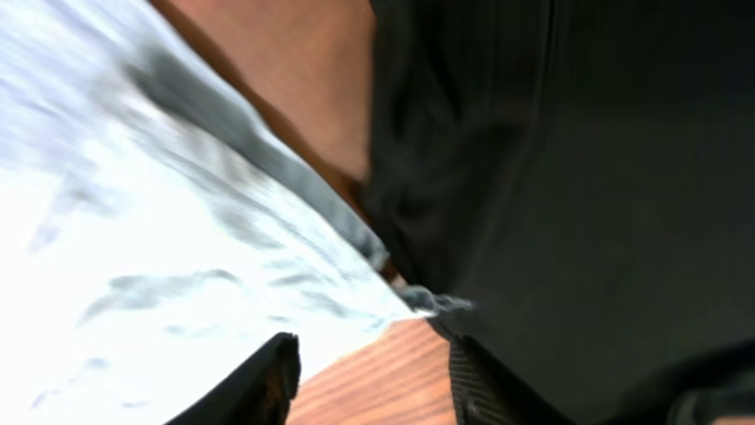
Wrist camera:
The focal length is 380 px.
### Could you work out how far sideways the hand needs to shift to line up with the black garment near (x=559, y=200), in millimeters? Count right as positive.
84

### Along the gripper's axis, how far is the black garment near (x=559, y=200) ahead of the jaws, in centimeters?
9.0

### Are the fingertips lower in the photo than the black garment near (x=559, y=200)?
yes

